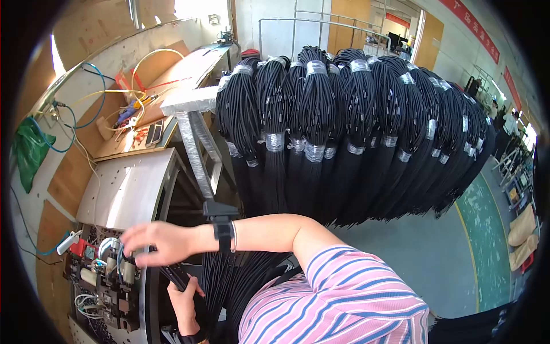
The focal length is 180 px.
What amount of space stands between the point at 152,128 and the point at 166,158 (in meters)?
0.555

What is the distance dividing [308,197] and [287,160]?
6.83 inches

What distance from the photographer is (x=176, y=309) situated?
9.93 inches

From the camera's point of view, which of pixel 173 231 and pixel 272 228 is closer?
pixel 173 231

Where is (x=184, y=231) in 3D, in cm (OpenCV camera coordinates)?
(-16.1, 9.5, 25.6)

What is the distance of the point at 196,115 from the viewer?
0.575 meters

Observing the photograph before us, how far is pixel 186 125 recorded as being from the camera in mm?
524

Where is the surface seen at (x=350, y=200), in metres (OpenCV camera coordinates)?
(0.258, 0.090, 0.600)

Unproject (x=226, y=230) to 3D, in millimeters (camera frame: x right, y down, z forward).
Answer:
(-92, 95, 285)

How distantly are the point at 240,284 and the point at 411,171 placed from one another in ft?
2.233

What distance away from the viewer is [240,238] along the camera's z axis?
30.3 cm

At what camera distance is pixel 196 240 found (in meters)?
0.261

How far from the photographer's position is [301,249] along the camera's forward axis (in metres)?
0.289

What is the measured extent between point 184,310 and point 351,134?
561 millimetres

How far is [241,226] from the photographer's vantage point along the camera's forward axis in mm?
307

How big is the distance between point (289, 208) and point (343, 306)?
573 mm

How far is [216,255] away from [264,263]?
0.172m

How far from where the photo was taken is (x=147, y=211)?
435mm

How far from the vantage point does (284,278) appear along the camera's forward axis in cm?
44.6
